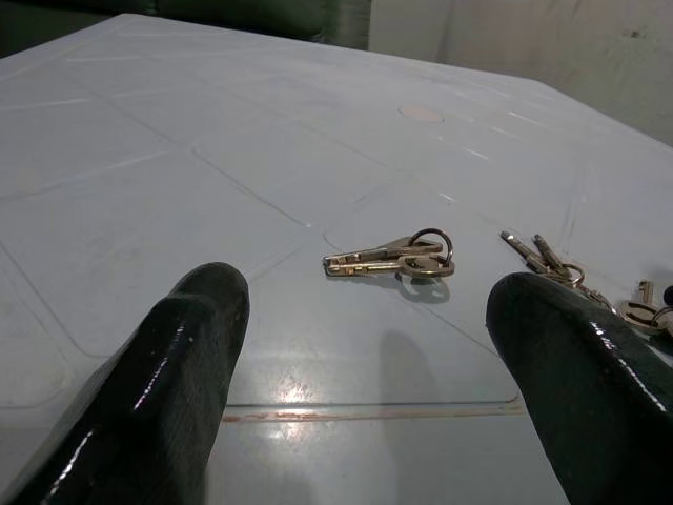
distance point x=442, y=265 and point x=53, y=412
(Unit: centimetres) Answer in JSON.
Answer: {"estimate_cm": 15.2}
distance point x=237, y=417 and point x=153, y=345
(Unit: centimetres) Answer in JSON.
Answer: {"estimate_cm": 6.5}
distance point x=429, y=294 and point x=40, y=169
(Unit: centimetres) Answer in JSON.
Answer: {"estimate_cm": 19.9}
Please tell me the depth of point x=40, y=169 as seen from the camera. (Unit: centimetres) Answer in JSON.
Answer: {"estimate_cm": 21.1}
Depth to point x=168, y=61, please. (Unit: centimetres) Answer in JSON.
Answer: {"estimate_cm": 44.8}
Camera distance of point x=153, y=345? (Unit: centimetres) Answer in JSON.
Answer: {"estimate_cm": 6.5}
